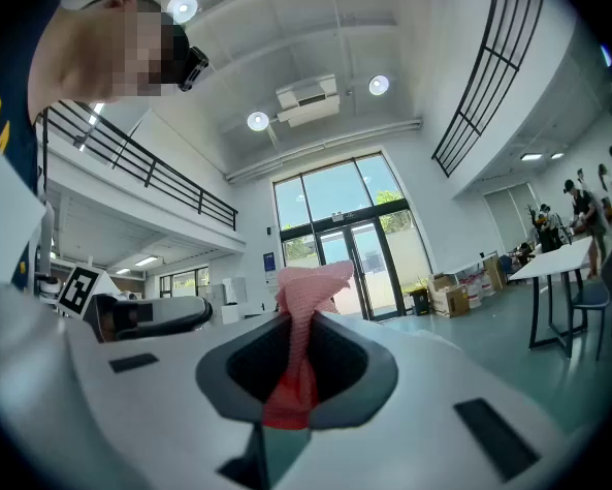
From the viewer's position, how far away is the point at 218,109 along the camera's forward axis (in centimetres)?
260.4

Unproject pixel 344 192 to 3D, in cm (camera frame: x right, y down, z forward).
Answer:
(107.7, -145.2, 412.4)

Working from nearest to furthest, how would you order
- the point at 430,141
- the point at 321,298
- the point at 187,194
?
the point at 321,298
the point at 187,194
the point at 430,141

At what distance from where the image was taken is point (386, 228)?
3.676 meters

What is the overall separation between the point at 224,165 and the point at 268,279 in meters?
3.584

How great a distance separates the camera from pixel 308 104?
115.59 inches

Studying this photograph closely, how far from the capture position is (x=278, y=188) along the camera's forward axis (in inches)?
179.41

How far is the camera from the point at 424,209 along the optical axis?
323.2 cm

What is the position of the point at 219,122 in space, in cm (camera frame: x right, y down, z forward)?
(-220.7, -310.0, 293.7)

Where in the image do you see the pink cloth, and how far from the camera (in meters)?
[304, 298], 0.103 meters

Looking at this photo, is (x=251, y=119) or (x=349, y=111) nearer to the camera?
(x=251, y=119)

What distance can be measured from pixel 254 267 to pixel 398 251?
364.8cm

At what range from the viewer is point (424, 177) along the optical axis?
3.369m

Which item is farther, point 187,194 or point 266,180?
point 266,180

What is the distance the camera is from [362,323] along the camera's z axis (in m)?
0.088

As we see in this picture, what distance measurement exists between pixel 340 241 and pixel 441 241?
2474 mm

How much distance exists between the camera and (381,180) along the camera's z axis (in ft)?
13.011

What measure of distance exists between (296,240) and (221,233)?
1906mm
